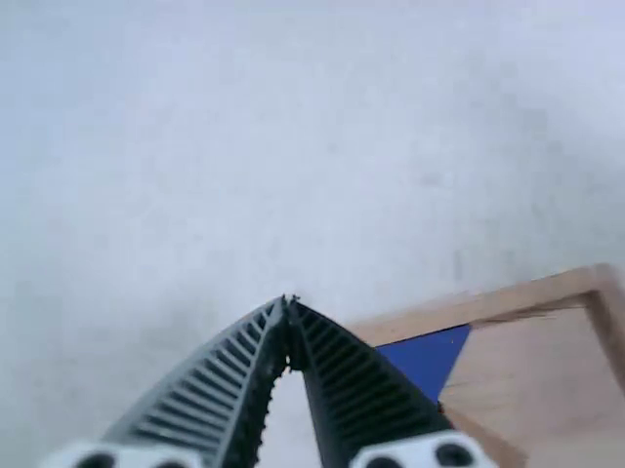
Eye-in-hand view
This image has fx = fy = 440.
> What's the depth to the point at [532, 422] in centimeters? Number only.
16.6
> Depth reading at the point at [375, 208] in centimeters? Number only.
20.8
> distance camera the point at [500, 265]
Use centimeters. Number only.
19.2
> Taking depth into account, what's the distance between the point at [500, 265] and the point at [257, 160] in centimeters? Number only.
12.5
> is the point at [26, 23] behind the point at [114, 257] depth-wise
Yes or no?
yes
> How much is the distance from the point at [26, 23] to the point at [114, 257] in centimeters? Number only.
18.7
